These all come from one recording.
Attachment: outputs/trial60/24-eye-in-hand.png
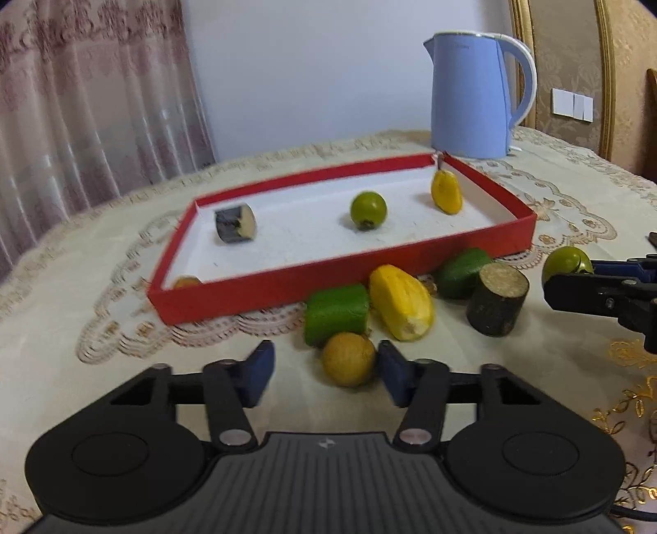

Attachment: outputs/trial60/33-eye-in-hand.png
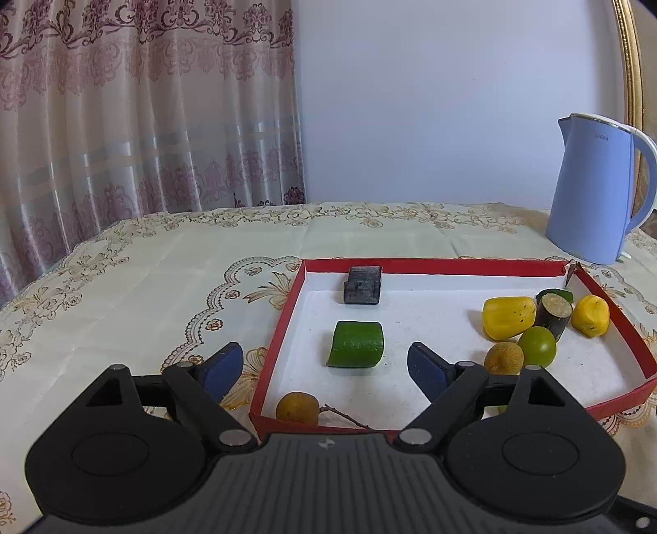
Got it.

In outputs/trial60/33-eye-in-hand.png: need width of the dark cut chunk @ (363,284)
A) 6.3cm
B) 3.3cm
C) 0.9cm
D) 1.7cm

B

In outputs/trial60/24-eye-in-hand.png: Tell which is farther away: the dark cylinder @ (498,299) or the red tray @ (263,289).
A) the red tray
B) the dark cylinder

A

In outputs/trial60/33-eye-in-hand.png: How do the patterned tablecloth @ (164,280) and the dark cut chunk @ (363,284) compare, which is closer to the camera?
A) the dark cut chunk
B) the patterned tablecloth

A

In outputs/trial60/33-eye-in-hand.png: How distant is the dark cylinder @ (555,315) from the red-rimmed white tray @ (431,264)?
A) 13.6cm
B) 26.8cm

A

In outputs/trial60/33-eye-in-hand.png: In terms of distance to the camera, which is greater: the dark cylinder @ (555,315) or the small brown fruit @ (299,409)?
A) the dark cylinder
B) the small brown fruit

A

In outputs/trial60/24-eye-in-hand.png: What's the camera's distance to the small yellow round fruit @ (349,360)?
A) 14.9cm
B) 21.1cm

A

